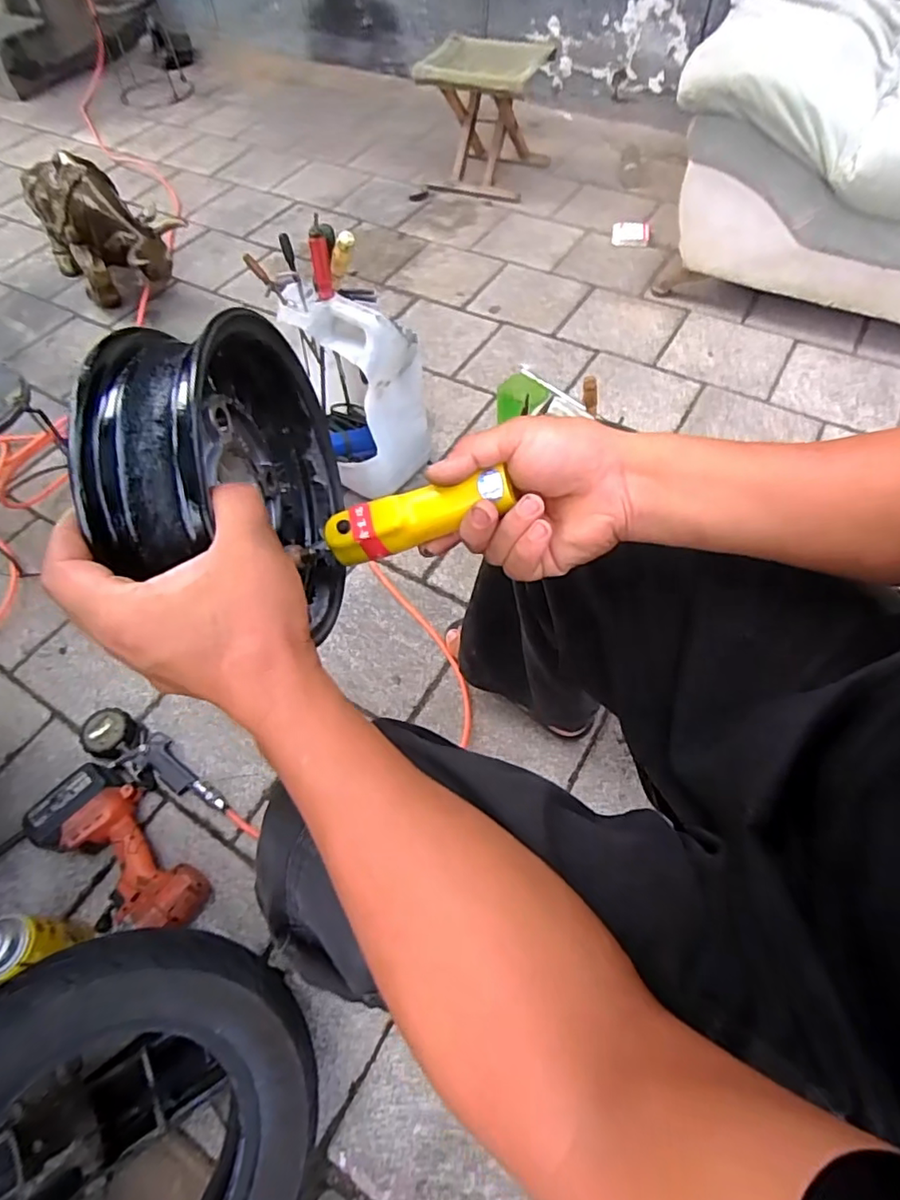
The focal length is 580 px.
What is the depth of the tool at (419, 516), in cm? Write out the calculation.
Opposite edges: (325, 544), (512, 486)
Physical size across the line of sight: about 14.0 cm
Size in the image = sqrt((512 - 325)^2 + (544 - 486)^2) = 196 px
Distance = focal length * physical size / size in the image = 580 * 14.0 / 196 = 41.4 cm
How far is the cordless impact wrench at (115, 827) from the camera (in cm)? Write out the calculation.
Opposite edges: (57, 786), (192, 922)
Physical size across the line of sight: about 24.4 cm
Size in the image = sqrt((192 - 57)^2 + (922 - 786)^2) = 192 px
Distance = focal length * physical size / size in the image = 580 * 24.4 / 192 = 73.7 cm
